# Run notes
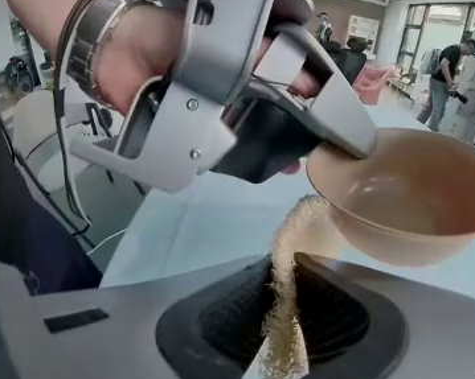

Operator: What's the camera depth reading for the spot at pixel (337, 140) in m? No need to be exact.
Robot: 0.12 meters.
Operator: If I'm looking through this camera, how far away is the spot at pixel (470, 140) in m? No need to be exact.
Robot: 1.56 meters.
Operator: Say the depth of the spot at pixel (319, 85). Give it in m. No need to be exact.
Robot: 0.10 meters.
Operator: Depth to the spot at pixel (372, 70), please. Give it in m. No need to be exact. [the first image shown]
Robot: 2.14 meters.
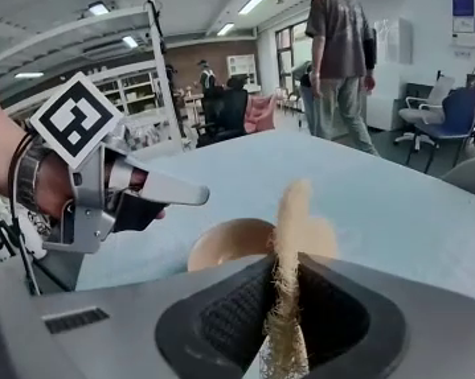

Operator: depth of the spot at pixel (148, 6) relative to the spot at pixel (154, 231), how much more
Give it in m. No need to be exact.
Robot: 0.69 meters.
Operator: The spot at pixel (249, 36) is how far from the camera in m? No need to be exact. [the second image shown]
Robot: 4.58 meters.
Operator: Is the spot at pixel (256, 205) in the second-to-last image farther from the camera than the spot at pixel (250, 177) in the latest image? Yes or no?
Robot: No.
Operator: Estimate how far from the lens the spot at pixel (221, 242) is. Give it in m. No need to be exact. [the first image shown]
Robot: 0.24 meters.
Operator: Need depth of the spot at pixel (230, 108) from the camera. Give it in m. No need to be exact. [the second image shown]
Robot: 2.26 meters.
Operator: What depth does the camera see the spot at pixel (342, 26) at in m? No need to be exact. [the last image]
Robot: 0.94 meters.
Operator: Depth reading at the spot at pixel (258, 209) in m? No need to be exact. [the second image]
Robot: 0.37 meters.
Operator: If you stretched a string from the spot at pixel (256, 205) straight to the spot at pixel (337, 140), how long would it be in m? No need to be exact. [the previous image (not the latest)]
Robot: 0.17 meters.
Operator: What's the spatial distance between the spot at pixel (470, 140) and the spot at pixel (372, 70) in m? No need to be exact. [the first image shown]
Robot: 1.87 meters.
